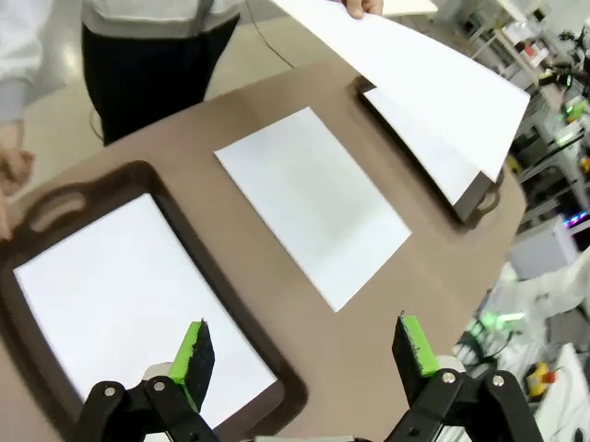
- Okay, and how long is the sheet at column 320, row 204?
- 29.2 cm.
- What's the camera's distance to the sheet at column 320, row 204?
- 51.8 cm.
